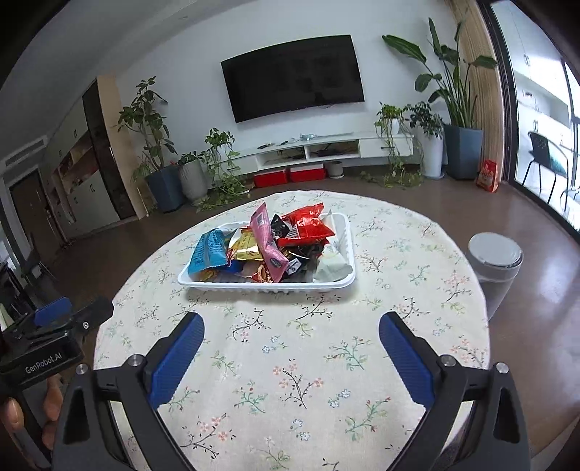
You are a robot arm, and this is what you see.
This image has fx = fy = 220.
Input: Distance of the blue packet near (208, 254) relative to the white tray near (265, 284) (cm)?
Output: 11.4
Input: In this picture, how far from the camera is the point at (197, 129) (cm)?
Output: 226.3
Input: How far is the white tray near (265, 284) from where the picture was taken (cm)?
Output: 28.7
Input: I'd like to know which is nearer the camera: the blue packet near (208, 254) or the point at (193, 394).
Output: point at (193, 394)
Input: camera to the point at (299, 198) distance pls
Measure in cm.
Output: 57.8
